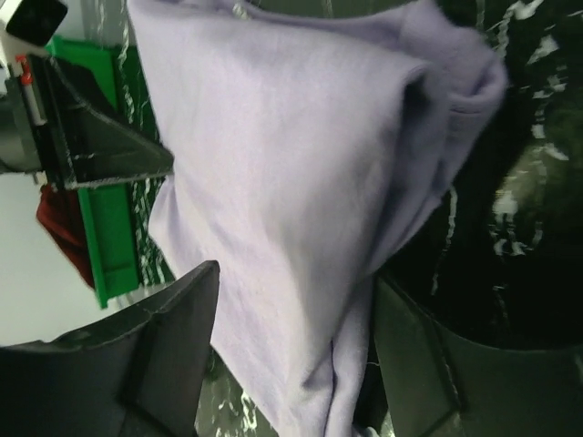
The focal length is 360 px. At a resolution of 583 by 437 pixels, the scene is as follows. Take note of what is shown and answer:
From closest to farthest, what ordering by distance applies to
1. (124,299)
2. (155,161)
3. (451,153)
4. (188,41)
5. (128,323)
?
(128,323)
(451,153)
(188,41)
(155,161)
(124,299)

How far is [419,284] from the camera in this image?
0.134 meters

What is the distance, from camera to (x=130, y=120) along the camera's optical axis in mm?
422

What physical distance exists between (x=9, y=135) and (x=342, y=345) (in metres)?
0.291

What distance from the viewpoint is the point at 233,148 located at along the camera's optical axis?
0.156 m

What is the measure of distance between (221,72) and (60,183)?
0.664 ft

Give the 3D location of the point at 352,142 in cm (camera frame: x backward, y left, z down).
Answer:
(-9.6, -1.5, -2.1)

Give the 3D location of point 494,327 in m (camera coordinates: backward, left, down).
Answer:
(-0.114, -0.064, 0.034)

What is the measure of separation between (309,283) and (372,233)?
33mm

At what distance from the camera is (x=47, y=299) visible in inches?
29.81

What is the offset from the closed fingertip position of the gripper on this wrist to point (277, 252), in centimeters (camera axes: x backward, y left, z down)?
(0.6, 0.5, -0.7)

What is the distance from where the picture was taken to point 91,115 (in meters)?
0.274

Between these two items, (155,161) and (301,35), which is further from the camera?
(155,161)

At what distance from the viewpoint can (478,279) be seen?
115mm

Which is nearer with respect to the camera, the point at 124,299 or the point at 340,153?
the point at 340,153

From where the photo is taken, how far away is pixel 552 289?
98 mm

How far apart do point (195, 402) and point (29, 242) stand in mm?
747

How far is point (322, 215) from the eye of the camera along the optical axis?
11.5 cm

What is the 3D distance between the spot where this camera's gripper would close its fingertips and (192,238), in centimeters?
12.1

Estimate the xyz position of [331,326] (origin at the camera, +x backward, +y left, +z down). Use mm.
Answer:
(-133, -13, 39)

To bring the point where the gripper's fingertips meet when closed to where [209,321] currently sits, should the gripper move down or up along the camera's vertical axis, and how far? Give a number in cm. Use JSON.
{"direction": "down", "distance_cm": 1.8}

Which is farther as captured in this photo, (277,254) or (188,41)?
(188,41)

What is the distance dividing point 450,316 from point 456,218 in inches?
1.61

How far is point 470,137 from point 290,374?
4.88 inches

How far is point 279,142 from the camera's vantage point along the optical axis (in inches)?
4.91

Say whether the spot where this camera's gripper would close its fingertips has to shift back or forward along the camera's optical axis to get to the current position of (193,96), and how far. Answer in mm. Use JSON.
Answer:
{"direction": "forward", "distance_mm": 32}

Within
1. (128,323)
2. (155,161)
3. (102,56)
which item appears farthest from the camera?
(102,56)
